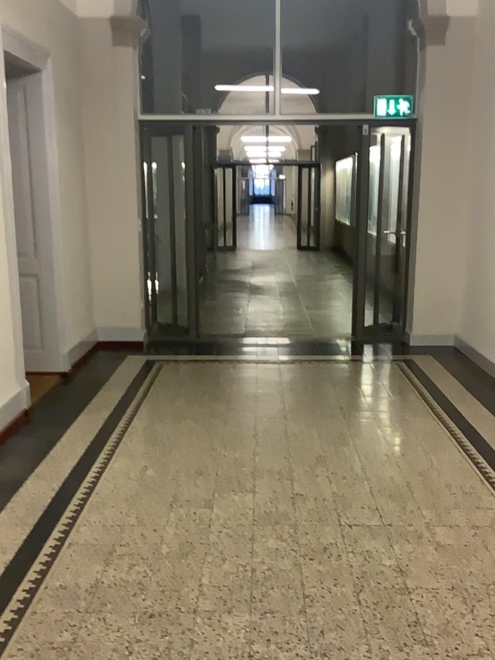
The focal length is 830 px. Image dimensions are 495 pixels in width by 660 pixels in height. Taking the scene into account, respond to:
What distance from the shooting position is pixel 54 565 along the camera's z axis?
334 cm

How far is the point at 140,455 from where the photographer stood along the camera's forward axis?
469cm

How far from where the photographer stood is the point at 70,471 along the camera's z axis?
14.5 ft

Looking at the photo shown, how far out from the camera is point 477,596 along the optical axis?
3.07 meters

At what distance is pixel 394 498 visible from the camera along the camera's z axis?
4044 millimetres

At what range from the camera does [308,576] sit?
3250 millimetres

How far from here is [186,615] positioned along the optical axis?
9.65 ft

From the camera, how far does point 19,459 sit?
15.1ft

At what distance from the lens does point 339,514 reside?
3.86 metres
